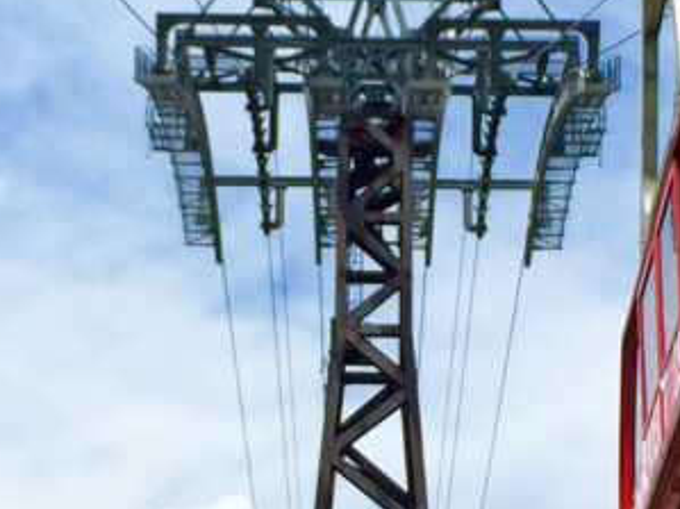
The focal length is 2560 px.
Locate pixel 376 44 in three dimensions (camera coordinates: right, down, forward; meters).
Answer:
(0.43, -2.48, 30.16)

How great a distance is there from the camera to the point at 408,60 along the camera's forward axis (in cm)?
3028

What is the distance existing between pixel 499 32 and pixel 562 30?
0.79 meters

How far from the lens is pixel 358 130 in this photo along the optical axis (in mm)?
31167

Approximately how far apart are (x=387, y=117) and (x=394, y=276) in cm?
200

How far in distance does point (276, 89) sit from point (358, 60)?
1.05 m

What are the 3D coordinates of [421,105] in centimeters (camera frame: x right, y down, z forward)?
(98, -178, 3060)

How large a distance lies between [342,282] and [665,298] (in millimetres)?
10335

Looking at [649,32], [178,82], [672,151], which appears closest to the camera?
[672,151]

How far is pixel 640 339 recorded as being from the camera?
22.4 meters

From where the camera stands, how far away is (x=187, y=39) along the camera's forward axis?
29463mm

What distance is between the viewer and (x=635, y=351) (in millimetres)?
23291

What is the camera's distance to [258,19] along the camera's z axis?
1175 inches

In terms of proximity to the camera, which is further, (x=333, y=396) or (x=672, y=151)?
(x=333, y=396)

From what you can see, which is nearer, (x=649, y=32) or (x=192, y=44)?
(x=649, y=32)

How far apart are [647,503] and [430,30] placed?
1024 cm

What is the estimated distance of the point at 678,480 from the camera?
20.4 m

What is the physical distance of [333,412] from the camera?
29383mm

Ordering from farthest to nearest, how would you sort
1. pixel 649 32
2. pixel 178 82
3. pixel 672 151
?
1. pixel 178 82
2. pixel 649 32
3. pixel 672 151

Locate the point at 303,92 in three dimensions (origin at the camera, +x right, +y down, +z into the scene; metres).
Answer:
(-0.44, -1.95, 30.70)

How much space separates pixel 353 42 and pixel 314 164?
237 cm

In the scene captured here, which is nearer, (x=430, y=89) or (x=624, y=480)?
(x=624, y=480)

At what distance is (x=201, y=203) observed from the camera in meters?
31.3
